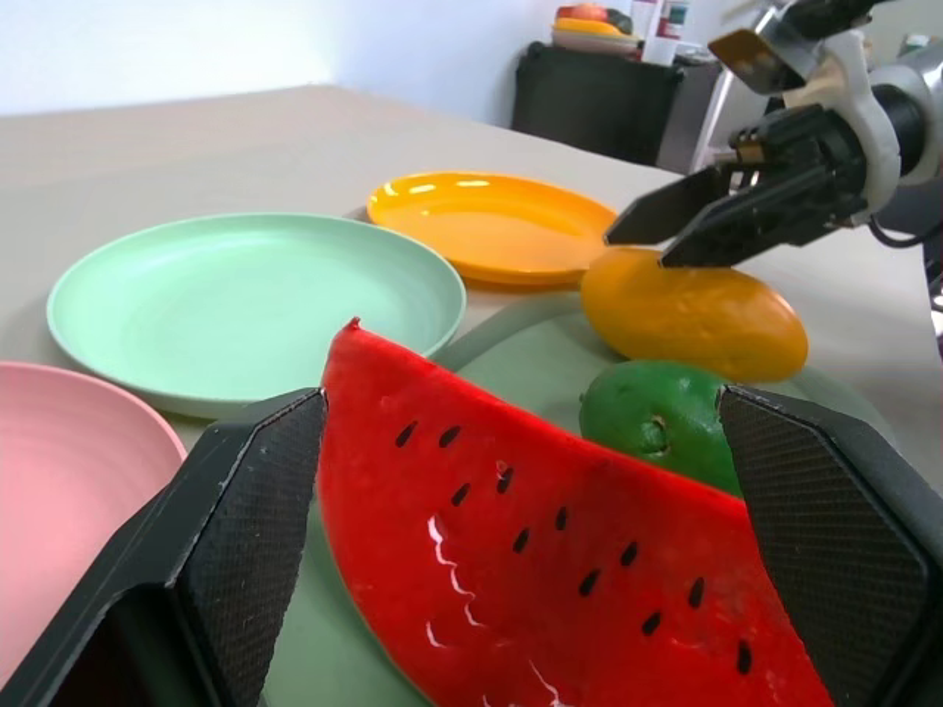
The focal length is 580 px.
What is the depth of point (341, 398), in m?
0.15
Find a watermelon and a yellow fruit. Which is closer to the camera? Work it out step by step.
Watermelon: pixel (525, 566), depth ≈ 12.7 cm
Yellow fruit: pixel (715, 320), depth ≈ 25.7 cm
Comparison: 12.7 < 25.7
Closer to the camera: watermelon
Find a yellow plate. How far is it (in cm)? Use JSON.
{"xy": [506, 229], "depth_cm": 44.7}
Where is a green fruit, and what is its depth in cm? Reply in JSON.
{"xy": [650, 411], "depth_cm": 19.5}
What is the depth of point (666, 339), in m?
0.27
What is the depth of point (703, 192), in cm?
30.4
